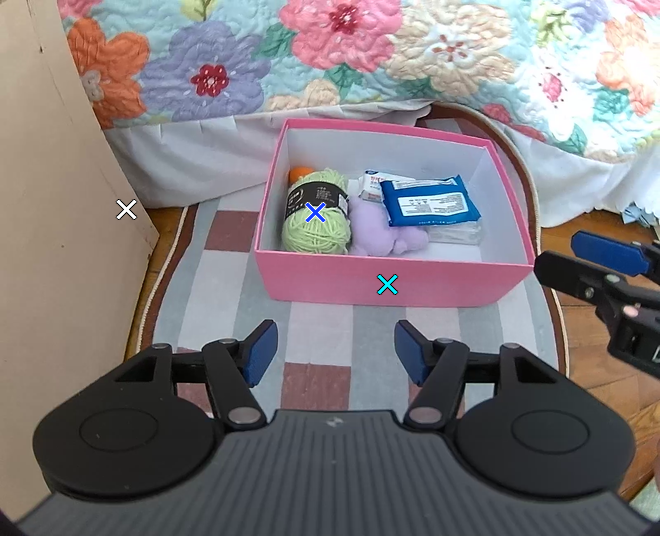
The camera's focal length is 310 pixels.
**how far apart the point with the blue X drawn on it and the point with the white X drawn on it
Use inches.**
About 9.2 inches.

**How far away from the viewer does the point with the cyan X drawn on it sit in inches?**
About 12.0 inches.

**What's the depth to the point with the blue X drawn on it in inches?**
About 13.0 inches.

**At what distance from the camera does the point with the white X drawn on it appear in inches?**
About 12.3 inches.

